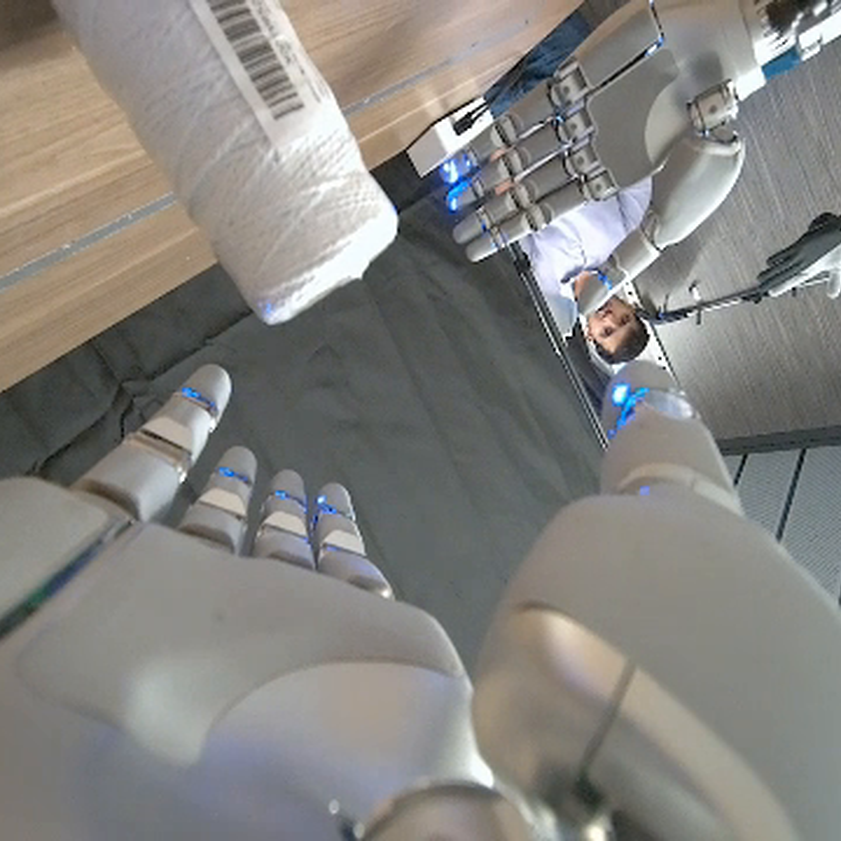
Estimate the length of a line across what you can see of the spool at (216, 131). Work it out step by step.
Real size ≈ 4.6 cm
Endpoints: (159, 167), (316, 70)
Size in pixels = √((316 − 159)² + (167 − 70)²) = 185 px
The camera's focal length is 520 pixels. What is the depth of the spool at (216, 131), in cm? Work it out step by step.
Distance from the camera = focal length × real size ÷ size in pixels = 520 × 4.6 ÷ 185 = 12.9 cm
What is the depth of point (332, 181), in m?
0.130
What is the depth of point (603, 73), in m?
0.320
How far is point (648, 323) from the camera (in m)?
2.013
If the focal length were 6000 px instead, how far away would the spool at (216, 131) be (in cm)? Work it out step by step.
Distance from the camera = focal length × real size ÷ size in pixels = 6000 × 4.6 ÷ 185 = 149.2 cm
